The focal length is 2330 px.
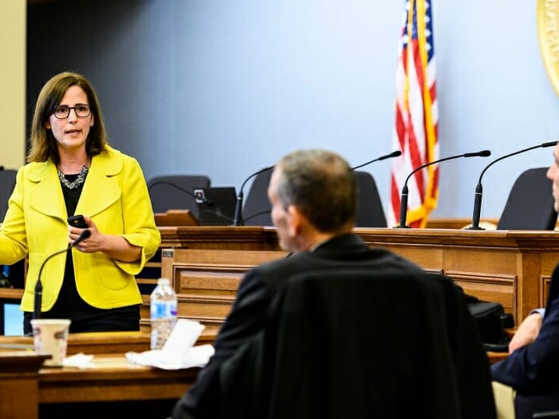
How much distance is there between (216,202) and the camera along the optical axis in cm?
1182

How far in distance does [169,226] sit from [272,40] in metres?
7.20

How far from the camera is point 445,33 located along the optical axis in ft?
50.6

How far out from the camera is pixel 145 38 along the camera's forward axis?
1998cm

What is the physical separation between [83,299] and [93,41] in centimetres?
1403

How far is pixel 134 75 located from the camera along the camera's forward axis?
66.1ft

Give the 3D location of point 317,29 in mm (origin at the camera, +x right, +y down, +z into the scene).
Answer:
(276, -1324, 17111)

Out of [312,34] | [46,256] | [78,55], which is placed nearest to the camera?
[46,256]

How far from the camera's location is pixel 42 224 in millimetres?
7134

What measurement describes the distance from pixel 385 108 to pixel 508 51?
5.71 ft

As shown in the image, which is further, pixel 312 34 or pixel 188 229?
pixel 312 34

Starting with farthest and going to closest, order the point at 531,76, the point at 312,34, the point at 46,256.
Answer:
the point at 312,34 → the point at 531,76 → the point at 46,256

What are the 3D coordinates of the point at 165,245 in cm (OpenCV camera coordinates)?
(-49, 16, 1004)

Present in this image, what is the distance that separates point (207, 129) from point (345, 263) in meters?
14.5

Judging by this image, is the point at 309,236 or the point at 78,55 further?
the point at 78,55

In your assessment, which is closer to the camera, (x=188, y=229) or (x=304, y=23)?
(x=188, y=229)

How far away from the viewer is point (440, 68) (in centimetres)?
1552

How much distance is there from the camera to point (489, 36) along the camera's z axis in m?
14.9

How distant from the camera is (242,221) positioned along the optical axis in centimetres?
1159

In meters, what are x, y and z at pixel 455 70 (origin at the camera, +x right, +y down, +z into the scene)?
(1.15, -0.91, 15.29)

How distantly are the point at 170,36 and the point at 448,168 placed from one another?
4.74m

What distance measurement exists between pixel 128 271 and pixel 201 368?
1600mm

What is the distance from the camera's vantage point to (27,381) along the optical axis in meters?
5.11
